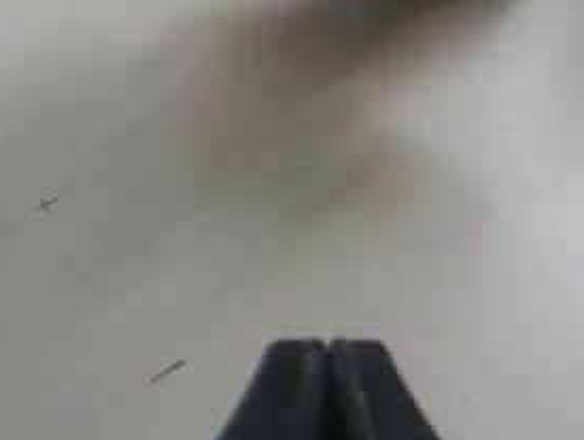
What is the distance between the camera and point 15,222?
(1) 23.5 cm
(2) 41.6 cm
2
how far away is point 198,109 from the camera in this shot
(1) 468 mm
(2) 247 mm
1
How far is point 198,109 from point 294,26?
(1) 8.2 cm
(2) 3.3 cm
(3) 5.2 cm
1
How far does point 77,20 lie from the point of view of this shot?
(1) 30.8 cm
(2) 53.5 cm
2
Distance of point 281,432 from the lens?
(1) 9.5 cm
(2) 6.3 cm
1
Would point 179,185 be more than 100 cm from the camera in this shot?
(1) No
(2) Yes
1
